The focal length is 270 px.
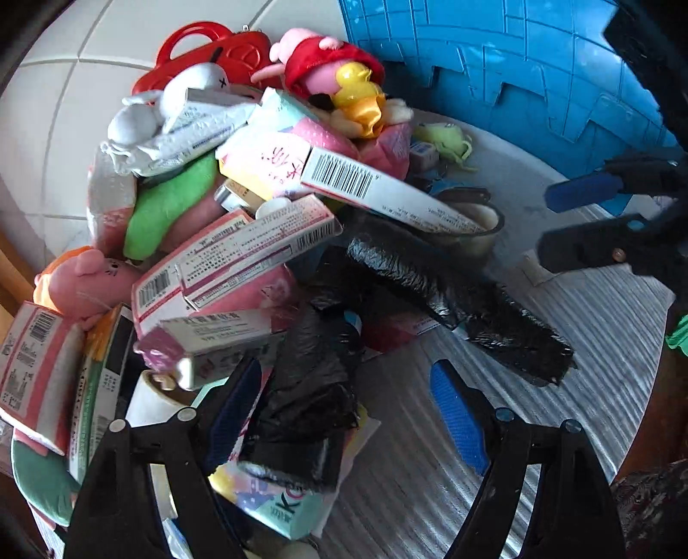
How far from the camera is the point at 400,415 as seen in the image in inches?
5.46

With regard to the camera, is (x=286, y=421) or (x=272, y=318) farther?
(x=272, y=318)

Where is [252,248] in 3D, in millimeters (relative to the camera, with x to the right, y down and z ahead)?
(-51, -24, 140)

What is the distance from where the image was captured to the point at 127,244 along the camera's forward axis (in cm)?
18.3

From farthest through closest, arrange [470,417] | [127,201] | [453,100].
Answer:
1. [453,100]
2. [127,201]
3. [470,417]

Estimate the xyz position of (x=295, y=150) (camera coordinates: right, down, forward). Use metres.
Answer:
(-0.033, -0.096, 0.161)

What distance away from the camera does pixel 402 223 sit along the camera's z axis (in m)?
0.152

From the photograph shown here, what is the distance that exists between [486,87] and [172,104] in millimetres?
357

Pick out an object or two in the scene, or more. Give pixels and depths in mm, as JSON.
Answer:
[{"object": "black bag roll", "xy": [305, 387], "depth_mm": 86}]

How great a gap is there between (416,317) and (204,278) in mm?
131

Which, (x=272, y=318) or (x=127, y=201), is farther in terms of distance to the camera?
(x=127, y=201)

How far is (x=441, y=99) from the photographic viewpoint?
12.58 inches

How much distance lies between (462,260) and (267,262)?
0.393 feet

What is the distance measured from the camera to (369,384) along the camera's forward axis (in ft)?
0.500

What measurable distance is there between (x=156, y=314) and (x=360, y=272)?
133mm

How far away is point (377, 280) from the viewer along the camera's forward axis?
15.1 cm

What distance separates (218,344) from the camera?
9.7 cm

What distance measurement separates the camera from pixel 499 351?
0.124 metres
